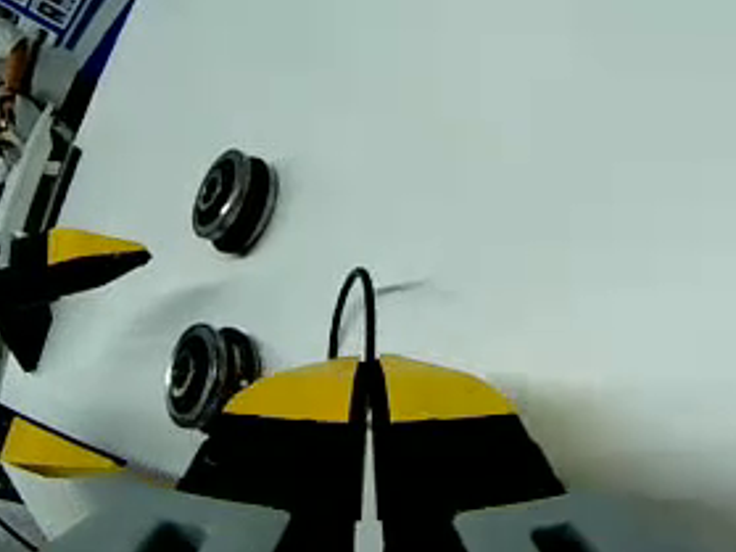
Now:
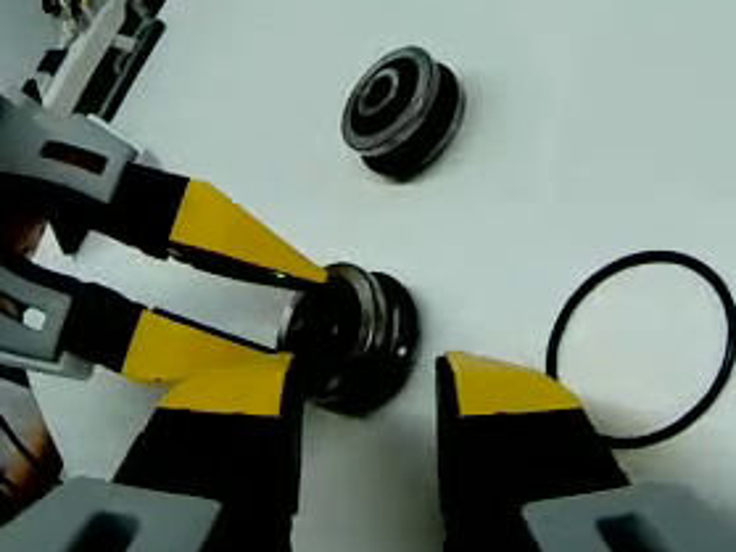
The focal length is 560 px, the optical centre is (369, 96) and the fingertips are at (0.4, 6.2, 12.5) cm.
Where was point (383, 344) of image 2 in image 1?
[226, 385]
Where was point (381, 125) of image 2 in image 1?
[214, 215]
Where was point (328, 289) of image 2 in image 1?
[187, 347]
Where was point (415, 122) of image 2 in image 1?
[236, 208]
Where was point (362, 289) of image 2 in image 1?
[211, 343]
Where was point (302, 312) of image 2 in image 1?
[175, 366]
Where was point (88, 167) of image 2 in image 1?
out of view
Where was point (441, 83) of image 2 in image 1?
[252, 173]
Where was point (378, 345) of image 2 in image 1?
[220, 387]
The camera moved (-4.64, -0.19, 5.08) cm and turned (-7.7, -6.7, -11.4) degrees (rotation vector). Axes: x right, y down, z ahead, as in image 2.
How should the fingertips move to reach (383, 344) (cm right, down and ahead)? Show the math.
In image 1: (226, 385)
Lens distortion: too large to triangulate
Estimated depth ≈ 13.4 cm
Right of the camera ≈ 0.4 cm
Down from the camera ≈ 6.4 cm
From the fingertips = (right, down, depth) - fingertips = (0.4, 6.4, 13.4) - (0.4, 6.2, 12.5) = (0.0, 0.2, 0.9) cm
Between the fingers? maybe
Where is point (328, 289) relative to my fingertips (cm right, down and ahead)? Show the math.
In image 1: (187, 347)
Lens distortion: too large to triangulate
Estimated depth ≈ 15.0 cm
Right of the camera ≈ -1.1 cm
Down from the camera ≈ 5.4 cm
From the fingertips = (right, down, depth) - fingertips = (-1.1, 5.4, 15.0) - (0.4, 6.2, 12.5) = (-1.5, -0.8, 2.5) cm
Between the fingers? no
